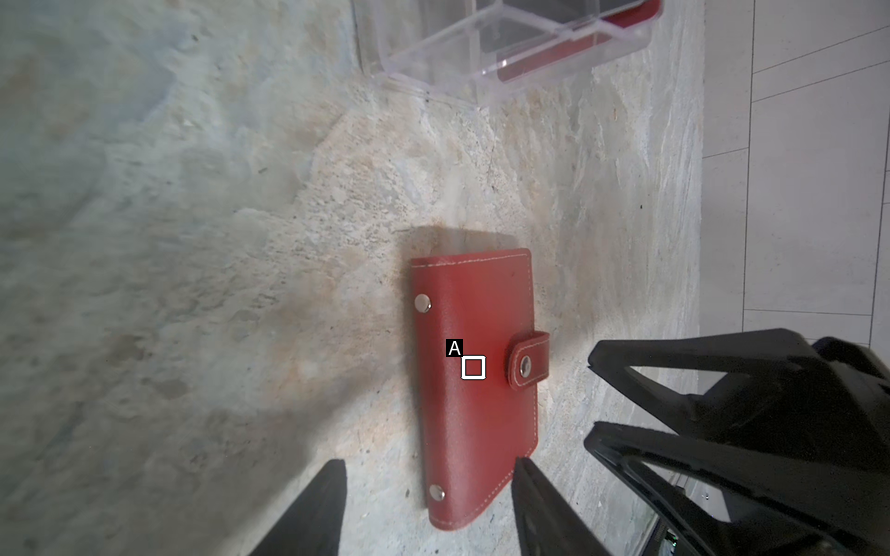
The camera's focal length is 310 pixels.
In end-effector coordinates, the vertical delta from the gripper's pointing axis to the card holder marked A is 0.5 centimetres up.
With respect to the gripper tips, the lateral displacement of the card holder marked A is 1.9 centimetres to the right.
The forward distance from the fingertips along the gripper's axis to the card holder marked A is 4.0 centimetres.
